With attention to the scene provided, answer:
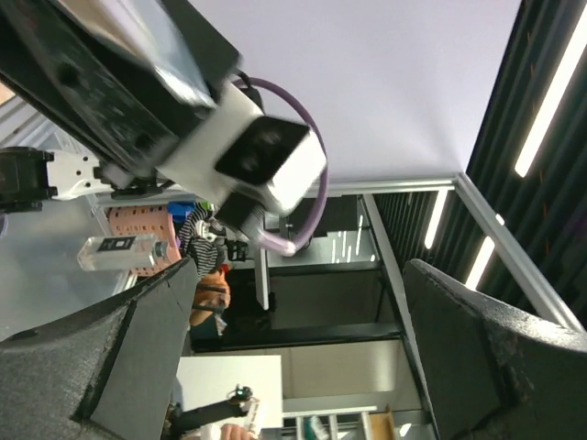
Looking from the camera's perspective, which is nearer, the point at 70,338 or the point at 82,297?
the point at 70,338

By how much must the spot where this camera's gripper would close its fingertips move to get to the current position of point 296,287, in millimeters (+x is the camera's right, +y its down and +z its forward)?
(-21, 869, 4631)

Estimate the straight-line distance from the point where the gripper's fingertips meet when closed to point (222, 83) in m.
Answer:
0.09

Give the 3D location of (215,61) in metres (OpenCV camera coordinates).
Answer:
(-0.037, -0.070, 0.157)

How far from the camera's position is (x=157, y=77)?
14.0 cm

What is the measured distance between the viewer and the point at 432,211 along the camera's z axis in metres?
3.84

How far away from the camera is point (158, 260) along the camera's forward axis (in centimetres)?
81.5

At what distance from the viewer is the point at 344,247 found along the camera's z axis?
485.6 centimetres

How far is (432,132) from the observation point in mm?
857

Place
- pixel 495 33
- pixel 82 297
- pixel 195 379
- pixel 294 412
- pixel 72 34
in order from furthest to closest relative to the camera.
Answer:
pixel 294 412
pixel 195 379
pixel 82 297
pixel 495 33
pixel 72 34

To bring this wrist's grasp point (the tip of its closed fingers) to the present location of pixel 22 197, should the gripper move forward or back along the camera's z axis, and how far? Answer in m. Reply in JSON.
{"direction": "forward", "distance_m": 0.314}

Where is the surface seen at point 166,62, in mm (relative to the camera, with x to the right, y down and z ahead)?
(-51, -62, 139)

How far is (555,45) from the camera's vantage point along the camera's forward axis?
2136mm

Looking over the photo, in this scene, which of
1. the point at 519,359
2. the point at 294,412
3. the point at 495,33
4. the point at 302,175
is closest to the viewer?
the point at 519,359

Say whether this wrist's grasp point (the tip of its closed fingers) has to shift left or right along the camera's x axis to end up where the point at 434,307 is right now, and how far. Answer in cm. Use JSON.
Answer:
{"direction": "right", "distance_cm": 4.3}

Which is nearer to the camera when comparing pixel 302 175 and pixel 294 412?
pixel 302 175

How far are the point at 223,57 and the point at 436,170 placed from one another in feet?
2.86

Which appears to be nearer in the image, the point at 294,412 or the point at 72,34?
the point at 72,34

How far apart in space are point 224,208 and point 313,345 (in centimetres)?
460.1

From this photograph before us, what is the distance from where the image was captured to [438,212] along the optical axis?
12.025ft

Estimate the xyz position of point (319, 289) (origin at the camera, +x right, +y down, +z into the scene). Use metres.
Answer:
(0.285, 0.911, 4.770)

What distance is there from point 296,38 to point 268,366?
126.94 inches

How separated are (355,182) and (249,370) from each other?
9.592 feet

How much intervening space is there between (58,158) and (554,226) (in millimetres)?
2607

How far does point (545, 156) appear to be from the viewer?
227.5cm

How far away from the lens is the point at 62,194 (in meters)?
0.48

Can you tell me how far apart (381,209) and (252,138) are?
16.637ft
